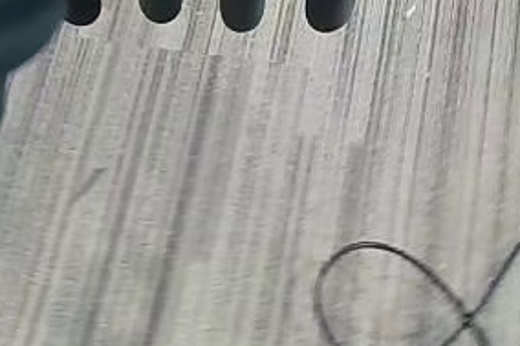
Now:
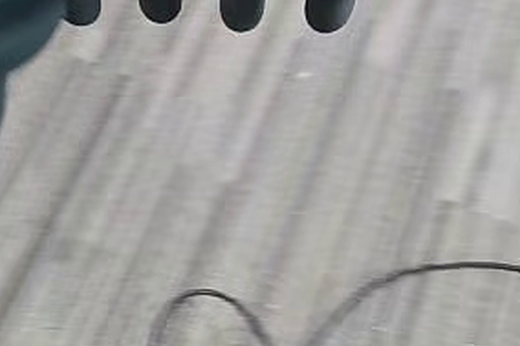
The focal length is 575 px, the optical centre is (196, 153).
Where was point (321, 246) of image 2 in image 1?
[479, 190]
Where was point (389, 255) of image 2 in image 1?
out of view
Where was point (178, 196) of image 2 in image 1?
[306, 170]
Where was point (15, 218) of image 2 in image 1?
[139, 228]
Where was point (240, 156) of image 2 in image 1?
[364, 113]
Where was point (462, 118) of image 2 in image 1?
out of view
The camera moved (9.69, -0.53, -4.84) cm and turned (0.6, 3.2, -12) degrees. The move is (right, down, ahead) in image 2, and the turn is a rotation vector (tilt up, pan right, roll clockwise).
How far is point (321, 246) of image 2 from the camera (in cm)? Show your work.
Same point in image 1: (479, 190)
Lens distortion: small
With the camera's turn undone = (479, 190) rotated by (-0.6, -3.2, 12) degrees = (427, 248)
Parallax in x = 427 - 321 = 106 px
Pixels from centre = 427 - 196 = 231 px
Depth = (focal length · move right - pixels from centre · move ahead) / parallax = (575 · 9.69 - 231 · (-4.84)) / 106 = (5571.75 - (-1118.04)) / 106 = 6689.79 / 106 = 63.1 cm
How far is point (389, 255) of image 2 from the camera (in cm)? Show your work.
Same point in image 1: out of view, so can't triangulate
Depth ≈ 62.7 cm
